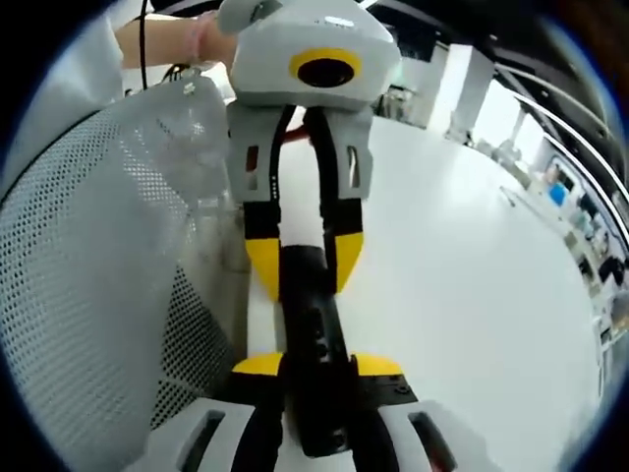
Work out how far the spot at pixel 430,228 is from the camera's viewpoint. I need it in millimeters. 229mm
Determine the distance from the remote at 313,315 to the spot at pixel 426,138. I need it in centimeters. 71.6cm
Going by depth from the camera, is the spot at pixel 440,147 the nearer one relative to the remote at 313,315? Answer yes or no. no
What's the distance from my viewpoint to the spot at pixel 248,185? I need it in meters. 0.116m
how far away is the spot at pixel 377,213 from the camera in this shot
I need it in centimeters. 23.1cm
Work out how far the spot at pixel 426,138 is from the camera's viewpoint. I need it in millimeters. 555mm
